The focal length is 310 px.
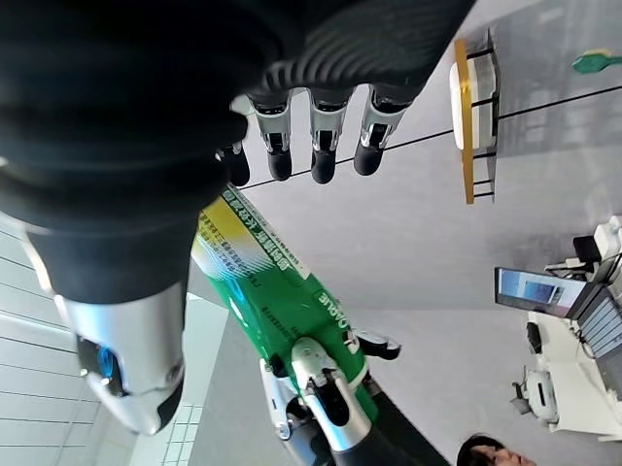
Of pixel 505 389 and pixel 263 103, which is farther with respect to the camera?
pixel 505 389

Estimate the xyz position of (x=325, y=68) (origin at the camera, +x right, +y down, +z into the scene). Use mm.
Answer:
(8, -55, 92)

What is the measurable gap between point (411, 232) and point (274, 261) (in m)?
0.886

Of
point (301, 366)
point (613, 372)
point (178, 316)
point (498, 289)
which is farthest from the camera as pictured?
point (498, 289)

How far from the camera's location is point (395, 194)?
0.844 meters

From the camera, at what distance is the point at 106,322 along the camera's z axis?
74 millimetres

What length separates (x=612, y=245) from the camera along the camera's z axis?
2.322 ft

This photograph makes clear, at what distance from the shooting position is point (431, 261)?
1.149m

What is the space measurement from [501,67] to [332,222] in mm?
636

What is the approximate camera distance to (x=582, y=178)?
2.176 feet

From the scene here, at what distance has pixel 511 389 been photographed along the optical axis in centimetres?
122.3

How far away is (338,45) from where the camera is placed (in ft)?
0.271

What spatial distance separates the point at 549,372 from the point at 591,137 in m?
0.761

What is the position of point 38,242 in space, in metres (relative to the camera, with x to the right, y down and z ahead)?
(-0.051, -0.001, 0.060)

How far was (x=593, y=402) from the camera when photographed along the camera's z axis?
0.882 metres

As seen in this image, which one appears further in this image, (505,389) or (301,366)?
(505,389)

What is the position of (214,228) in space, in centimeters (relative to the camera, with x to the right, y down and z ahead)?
(-5.7, -1.4, 21.1)

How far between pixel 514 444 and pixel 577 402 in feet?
1.241

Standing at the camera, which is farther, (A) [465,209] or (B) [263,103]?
(A) [465,209]

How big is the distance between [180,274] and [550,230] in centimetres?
105.2

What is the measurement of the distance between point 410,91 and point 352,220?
92.4cm

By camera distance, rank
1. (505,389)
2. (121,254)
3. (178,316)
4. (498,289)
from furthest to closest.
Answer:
(505,389)
(498,289)
(178,316)
(121,254)

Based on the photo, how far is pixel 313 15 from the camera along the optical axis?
71 mm
